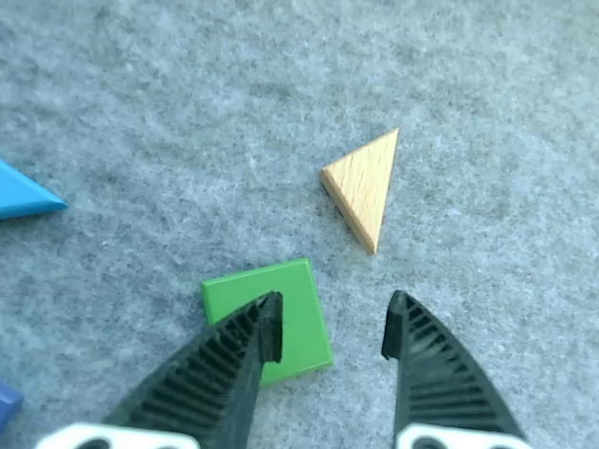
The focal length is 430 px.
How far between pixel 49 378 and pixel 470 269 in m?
0.144

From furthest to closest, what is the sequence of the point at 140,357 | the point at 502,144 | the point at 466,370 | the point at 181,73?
1. the point at 502,144
2. the point at 181,73
3. the point at 140,357
4. the point at 466,370

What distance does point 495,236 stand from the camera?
6.50 inches

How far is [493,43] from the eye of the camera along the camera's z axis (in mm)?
186

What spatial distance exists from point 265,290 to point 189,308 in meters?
0.025

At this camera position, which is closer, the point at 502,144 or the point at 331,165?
the point at 331,165

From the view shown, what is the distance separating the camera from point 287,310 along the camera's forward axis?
0.449 feet

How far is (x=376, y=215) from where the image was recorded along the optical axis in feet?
0.486

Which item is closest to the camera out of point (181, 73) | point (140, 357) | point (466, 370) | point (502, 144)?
point (466, 370)

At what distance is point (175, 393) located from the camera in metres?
0.087

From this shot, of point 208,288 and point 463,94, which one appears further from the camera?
point 463,94

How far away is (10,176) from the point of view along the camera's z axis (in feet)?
0.420

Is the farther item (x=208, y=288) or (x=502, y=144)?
(x=502, y=144)

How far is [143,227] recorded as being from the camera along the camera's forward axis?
5.57 inches

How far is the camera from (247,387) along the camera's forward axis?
3.78 inches

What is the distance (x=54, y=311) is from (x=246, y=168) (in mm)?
74

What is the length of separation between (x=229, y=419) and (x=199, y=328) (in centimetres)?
5.8

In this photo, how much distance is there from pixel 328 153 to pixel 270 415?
0.092 meters

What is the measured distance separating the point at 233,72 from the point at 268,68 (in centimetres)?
1.3

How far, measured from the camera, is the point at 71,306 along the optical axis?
5.23 inches

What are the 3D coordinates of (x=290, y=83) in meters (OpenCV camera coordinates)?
(-0.003, -0.053, 0.162)

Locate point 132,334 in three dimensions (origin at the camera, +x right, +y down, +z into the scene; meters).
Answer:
(-0.051, 0.034, 0.134)

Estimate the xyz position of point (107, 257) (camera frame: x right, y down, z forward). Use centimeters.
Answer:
(-6.0, 1.0, 13.8)
